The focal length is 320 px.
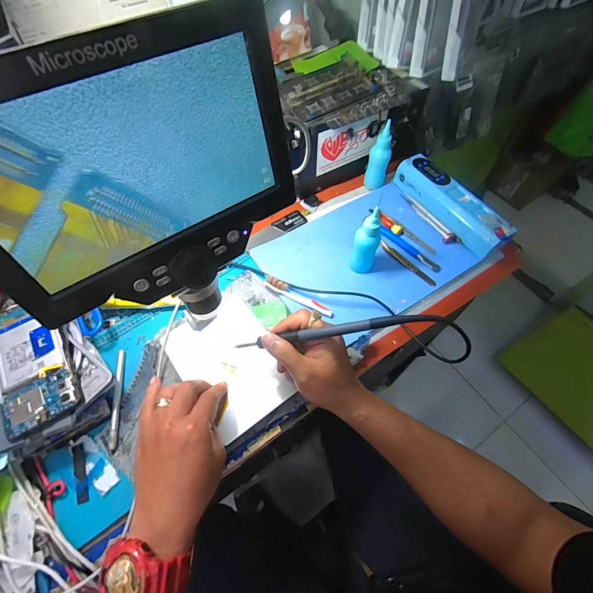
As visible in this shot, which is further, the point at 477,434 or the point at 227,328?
the point at 477,434

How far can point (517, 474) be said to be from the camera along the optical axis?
1190 mm

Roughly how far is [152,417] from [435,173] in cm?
54.3

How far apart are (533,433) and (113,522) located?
132.1cm

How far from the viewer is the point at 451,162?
1440 mm

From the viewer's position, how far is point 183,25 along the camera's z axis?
154 millimetres

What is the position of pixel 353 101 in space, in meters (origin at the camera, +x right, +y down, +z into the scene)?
(0.085, -0.291, 0.483)

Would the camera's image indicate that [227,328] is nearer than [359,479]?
Yes

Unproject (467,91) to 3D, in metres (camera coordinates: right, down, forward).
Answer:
(0.362, -0.434, 0.688)

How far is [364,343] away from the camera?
427 millimetres

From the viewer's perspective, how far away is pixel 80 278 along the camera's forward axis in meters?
0.187

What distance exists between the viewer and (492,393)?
3.908 ft

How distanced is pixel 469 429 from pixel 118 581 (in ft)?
4.422

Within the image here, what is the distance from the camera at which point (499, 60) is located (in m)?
0.688

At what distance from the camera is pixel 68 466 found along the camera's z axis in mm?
363

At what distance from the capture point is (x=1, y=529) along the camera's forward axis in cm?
32.8

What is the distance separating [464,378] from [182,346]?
3.766 ft

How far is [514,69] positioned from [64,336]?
1.141 meters

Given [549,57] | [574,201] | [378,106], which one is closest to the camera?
[378,106]

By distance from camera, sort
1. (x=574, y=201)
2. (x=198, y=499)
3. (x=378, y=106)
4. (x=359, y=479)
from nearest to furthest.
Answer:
(x=198, y=499), (x=378, y=106), (x=359, y=479), (x=574, y=201)

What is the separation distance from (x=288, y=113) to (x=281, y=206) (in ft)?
1.014

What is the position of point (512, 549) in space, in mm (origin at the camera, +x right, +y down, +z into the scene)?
(218, 255, 327)

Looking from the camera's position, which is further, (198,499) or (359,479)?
(359,479)
